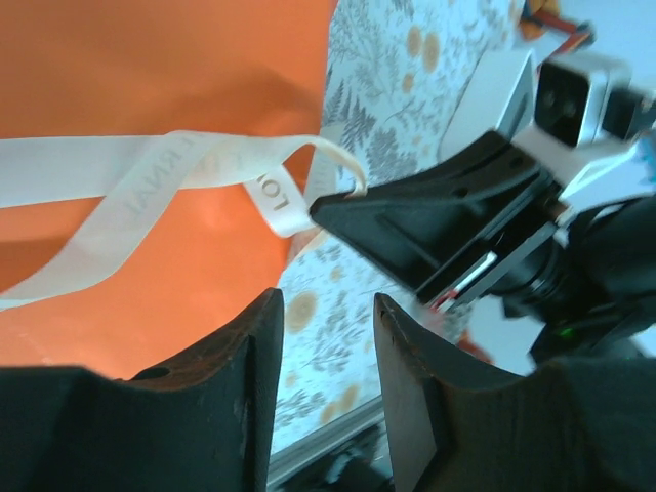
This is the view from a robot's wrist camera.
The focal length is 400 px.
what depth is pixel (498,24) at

55.2 cm

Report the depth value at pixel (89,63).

14.8 cm

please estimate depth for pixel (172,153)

17.6 cm

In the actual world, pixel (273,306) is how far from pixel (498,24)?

59.8 cm

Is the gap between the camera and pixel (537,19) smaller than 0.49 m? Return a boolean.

false

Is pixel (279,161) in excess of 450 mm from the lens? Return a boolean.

false

